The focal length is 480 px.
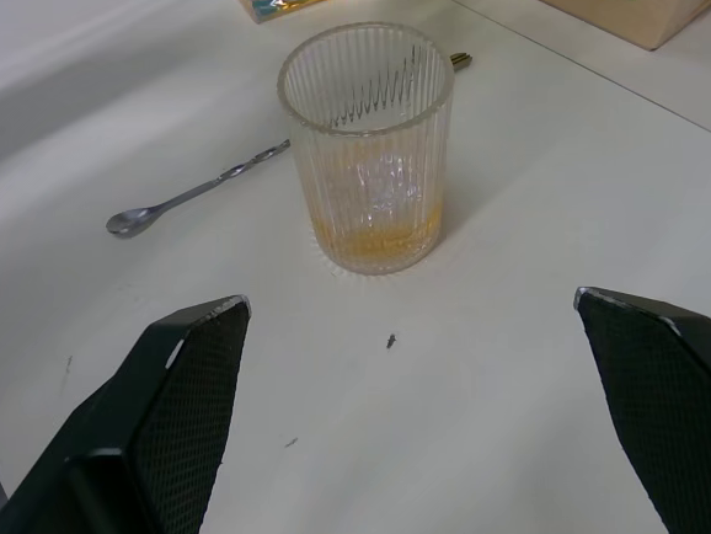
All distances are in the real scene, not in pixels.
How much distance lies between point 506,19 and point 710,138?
164 millimetres

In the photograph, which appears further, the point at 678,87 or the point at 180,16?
the point at 180,16

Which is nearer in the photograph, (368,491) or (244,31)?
(368,491)

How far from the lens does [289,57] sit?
19.8cm

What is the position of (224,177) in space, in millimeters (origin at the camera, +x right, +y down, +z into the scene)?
(-78, -53, 289)

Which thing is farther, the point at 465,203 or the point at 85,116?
the point at 85,116

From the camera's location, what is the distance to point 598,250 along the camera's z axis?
0.792ft

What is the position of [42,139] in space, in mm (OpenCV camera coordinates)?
(-206, -83, 320)

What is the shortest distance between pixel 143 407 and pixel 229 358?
1.17 inches

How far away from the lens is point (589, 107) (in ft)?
0.968

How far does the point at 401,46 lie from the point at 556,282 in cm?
13.2

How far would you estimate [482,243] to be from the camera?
25.1 cm

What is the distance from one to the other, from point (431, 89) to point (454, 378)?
12.5 centimetres

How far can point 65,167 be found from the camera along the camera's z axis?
30.3 cm

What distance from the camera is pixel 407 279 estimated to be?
0.799ft

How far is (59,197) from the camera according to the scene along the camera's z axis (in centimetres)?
29.0

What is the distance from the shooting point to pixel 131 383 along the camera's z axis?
0.064m

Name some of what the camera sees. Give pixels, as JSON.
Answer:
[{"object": "ribbed glass", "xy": [368, 140]}]
